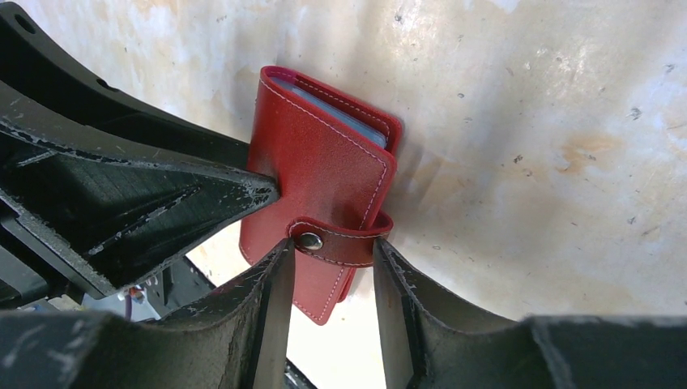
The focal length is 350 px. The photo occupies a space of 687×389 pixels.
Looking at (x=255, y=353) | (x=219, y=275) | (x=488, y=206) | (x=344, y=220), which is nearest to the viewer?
(x=255, y=353)

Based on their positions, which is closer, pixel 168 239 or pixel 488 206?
pixel 488 206

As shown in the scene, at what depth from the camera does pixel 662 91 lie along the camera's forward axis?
0.088 m

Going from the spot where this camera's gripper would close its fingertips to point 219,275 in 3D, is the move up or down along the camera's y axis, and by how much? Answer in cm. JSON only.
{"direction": "down", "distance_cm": 4.1}

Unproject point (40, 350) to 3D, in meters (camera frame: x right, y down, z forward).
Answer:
(-0.027, 0.014, 0.031)

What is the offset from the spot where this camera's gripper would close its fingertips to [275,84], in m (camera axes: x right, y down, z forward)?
(-0.025, -0.068, 0.001)

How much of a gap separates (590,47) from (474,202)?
0.190ft

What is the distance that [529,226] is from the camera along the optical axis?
0.119 m

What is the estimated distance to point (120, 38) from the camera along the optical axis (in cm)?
25.9

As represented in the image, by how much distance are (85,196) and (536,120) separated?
0.160m

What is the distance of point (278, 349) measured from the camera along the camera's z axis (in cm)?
10.3

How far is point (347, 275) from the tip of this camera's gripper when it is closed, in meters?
0.021

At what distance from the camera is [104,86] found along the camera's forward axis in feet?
0.512

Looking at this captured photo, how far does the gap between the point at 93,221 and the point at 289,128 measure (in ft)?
0.282

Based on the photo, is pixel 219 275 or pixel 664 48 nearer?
pixel 664 48

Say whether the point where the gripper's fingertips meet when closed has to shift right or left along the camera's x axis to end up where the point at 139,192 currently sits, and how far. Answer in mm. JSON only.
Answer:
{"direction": "left", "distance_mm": 77}

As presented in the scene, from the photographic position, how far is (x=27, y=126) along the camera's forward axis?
0.342 feet

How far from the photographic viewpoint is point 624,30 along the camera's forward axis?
89 millimetres

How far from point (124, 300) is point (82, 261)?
1.339ft

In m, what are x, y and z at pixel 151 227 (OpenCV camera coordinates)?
(-0.081, 0.013, 0.147)

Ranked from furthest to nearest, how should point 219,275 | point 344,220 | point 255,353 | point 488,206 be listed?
point 219,275, point 344,220, point 488,206, point 255,353

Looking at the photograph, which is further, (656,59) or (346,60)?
(346,60)

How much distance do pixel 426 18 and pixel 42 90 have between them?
0.153m

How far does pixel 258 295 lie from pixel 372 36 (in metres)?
0.102

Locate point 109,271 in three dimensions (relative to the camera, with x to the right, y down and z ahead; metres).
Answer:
(-0.095, 0.030, 0.141)

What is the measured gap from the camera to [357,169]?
0.135m

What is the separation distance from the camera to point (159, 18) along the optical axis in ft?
0.719
